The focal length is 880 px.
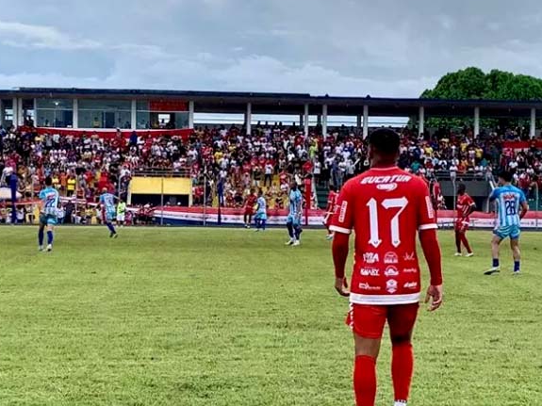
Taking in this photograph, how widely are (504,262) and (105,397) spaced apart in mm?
16194

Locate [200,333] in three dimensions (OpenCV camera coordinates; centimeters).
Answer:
(-83, 154, 1038)

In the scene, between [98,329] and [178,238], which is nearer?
[98,329]

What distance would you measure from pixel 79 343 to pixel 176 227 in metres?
34.5

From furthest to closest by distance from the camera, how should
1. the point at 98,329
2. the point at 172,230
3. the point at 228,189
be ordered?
the point at 228,189 > the point at 172,230 > the point at 98,329

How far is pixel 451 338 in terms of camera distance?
10.2 meters

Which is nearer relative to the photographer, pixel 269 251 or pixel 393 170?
pixel 393 170

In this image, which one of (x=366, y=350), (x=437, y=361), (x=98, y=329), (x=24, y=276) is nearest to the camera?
(x=366, y=350)

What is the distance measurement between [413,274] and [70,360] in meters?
4.10

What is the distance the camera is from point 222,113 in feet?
219

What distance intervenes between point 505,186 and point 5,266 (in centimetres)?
1110

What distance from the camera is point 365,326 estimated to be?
240 inches

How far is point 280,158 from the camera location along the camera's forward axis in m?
56.4

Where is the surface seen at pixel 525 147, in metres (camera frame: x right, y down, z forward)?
(17.74, -3.87, 60.82)

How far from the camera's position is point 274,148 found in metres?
58.2

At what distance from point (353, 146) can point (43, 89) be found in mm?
22857

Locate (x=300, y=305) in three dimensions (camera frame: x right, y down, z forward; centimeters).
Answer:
(43, 152, 1301)

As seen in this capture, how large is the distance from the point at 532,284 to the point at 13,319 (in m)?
9.48

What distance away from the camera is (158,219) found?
4829 cm

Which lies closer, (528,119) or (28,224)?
(28,224)

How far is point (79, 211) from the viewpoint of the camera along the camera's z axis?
4814 cm

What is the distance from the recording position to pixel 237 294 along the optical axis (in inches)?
566

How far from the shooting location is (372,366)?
6.08 metres
